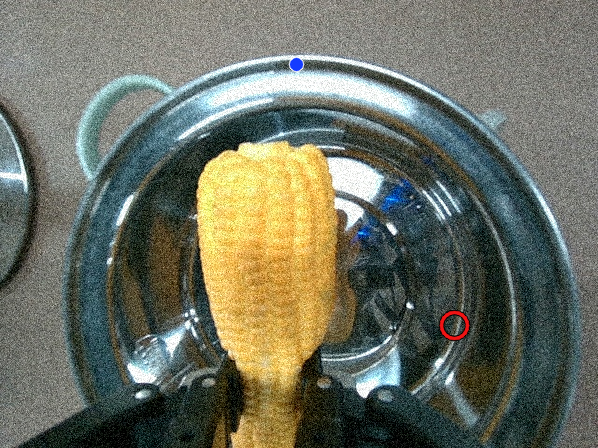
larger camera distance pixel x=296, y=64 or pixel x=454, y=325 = Pixel x=454, y=325.
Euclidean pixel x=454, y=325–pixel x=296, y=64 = 17.1 centimeters.
